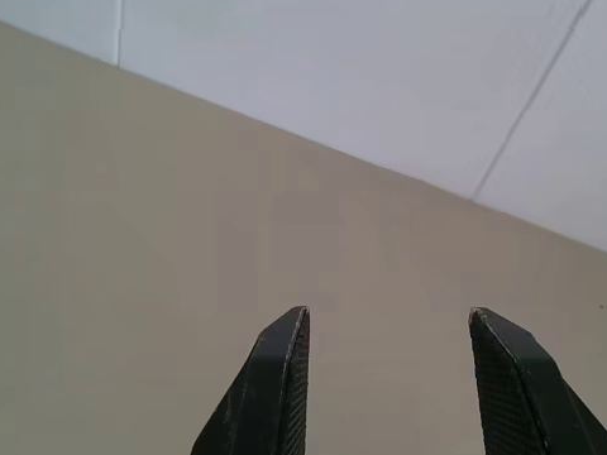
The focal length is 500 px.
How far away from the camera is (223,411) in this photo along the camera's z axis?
2.82 inches

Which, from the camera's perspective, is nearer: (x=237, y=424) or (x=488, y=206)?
(x=237, y=424)

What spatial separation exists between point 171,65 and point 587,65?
40.1 centimetres

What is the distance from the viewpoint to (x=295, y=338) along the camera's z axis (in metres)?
0.09

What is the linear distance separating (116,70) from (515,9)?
1.303 ft

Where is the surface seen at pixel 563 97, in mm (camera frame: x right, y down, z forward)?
(250, -125, 472)

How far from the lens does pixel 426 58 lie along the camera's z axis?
0.47 meters

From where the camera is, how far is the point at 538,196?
532 millimetres

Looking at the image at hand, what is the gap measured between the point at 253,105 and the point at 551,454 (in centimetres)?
49.7

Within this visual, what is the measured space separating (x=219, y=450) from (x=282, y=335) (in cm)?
2.5

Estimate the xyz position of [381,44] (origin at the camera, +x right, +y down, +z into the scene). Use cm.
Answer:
(7.3, -17.1, 47.2)

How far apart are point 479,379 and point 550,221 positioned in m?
0.52

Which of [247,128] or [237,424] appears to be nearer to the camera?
[237,424]

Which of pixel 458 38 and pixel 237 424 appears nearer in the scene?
pixel 237 424

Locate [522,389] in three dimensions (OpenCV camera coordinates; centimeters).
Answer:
(3.3, 2.4, 7.2)

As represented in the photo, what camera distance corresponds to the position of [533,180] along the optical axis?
0.52m

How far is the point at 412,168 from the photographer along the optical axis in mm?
535

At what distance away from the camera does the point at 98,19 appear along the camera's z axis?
0.51 meters

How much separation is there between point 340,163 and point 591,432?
0.48m

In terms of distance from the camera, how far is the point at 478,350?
0.307 feet

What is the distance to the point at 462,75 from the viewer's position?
1.558 feet
